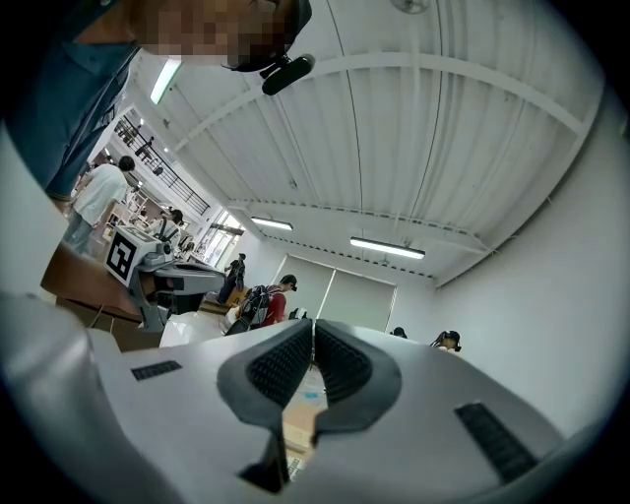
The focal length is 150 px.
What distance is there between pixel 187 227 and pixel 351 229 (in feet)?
27.391

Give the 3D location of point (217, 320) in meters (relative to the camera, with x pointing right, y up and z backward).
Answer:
(-2.381, -1.729, -2.972)

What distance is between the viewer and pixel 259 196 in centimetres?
290.8

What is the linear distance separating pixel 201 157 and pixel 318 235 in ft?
10.138

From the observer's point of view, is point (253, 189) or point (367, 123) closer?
point (367, 123)

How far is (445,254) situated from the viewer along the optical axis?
86.62 inches

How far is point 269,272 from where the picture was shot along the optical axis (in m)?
4.661

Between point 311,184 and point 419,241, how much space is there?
6.638 ft

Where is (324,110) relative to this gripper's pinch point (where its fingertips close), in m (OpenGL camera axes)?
(0.084, 1.339, -0.977)

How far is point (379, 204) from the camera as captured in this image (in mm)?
1927

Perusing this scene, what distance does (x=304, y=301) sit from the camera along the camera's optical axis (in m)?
4.109

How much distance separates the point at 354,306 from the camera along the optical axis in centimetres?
370.1

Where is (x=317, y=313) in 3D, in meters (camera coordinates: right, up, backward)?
(0.036, -1.782, -3.870)

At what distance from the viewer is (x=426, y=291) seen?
314.8cm

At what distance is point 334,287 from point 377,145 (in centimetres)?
357.2

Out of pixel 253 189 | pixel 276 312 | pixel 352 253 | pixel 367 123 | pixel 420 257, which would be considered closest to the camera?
pixel 367 123

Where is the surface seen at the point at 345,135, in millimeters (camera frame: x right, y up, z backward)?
(288, 1131, -1255)

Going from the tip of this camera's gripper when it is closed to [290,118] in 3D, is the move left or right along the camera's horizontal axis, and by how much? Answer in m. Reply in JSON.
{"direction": "left", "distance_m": 0.257}

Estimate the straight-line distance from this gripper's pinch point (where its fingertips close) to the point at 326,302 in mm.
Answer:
4132

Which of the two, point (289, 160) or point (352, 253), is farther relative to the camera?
point (352, 253)

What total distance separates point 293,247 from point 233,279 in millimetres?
2106

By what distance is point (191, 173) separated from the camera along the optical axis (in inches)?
95.05

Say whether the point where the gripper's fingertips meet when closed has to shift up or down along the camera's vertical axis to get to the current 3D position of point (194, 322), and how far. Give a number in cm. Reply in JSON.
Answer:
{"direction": "down", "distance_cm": 138.4}

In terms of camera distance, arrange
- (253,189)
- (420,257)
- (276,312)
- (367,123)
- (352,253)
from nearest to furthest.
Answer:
(367,123), (276,312), (420,257), (253,189), (352,253)

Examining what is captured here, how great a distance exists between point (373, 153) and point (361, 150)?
4.94 inches

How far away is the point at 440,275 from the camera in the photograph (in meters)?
2.887

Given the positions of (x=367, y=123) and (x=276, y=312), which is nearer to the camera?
(x=367, y=123)
